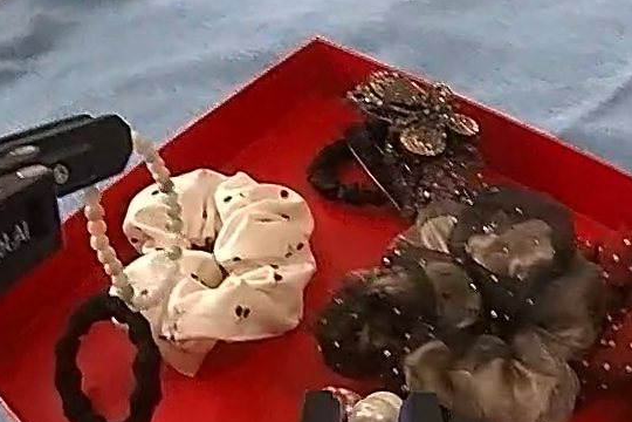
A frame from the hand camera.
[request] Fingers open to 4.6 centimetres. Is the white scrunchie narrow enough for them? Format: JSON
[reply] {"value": false}
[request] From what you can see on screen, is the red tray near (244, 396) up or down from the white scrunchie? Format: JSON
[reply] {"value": "down"}
